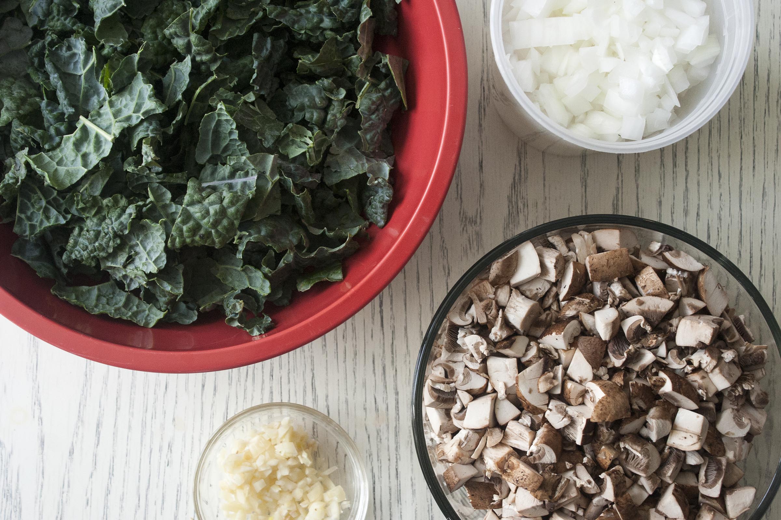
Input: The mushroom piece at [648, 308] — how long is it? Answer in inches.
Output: 1 inch
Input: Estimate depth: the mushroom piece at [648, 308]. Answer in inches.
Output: 15 inches
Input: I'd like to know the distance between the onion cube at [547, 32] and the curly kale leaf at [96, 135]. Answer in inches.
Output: 9 inches
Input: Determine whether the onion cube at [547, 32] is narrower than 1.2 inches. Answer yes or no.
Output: Yes
